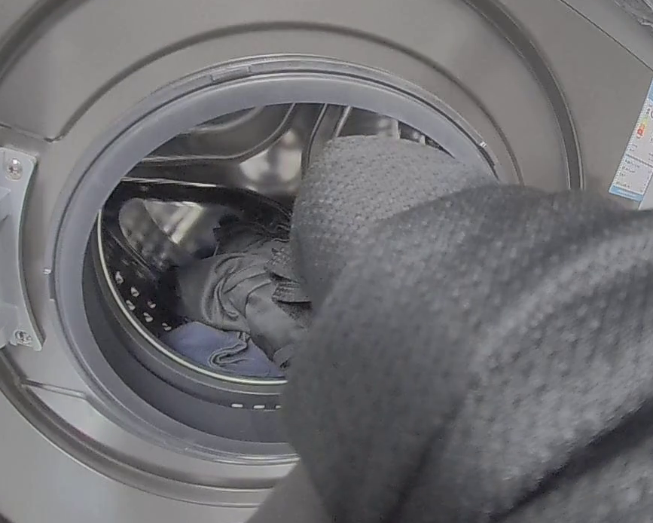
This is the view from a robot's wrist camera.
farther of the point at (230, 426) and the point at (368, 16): point at (230, 426)
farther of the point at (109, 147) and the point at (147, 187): point at (147, 187)
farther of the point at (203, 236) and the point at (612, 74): point at (203, 236)
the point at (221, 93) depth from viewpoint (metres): 0.183
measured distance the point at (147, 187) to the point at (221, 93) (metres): 0.366
